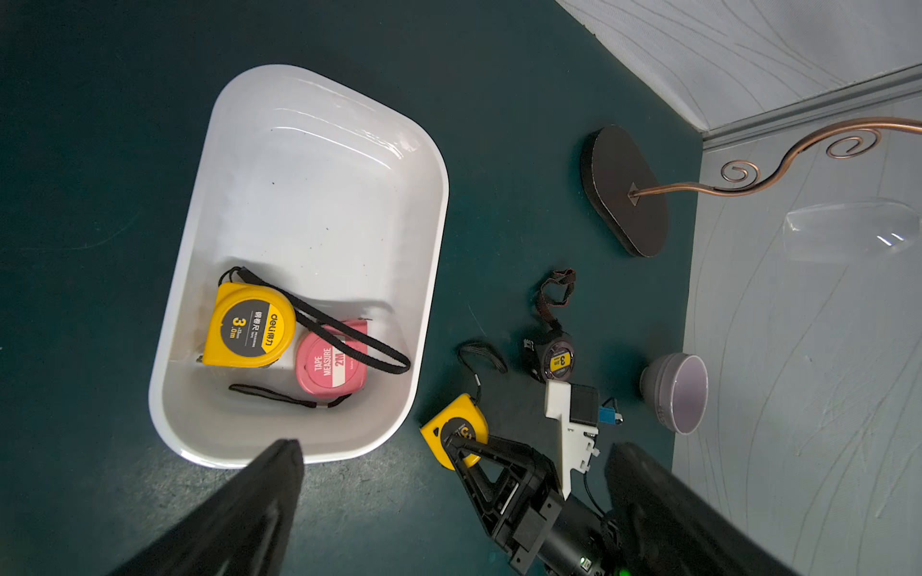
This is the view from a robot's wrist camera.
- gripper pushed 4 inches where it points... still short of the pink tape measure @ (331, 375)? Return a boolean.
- true
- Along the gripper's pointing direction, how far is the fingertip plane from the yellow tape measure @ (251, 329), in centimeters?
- 13.0 centimeters ahead.
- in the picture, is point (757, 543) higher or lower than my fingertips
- In the picture, point (757, 543) appears lower than the fingertips.
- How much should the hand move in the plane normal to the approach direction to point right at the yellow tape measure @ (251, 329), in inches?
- Go 5.8 inches left and 1.8 inches down.
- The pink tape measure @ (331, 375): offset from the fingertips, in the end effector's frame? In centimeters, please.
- Shift 10.2 centimeters left, 9.8 centimeters down and 14.2 centimeters forward.
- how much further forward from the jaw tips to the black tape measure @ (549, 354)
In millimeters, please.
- Approx. 238 millimeters.
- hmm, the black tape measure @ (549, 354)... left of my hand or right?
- That's right.
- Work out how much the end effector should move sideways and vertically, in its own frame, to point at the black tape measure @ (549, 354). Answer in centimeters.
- Move 10.9 centimeters right and 15.7 centimeters down.
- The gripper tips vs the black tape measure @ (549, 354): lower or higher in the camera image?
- In the camera image, the gripper tips appear lower than the black tape measure @ (549, 354).
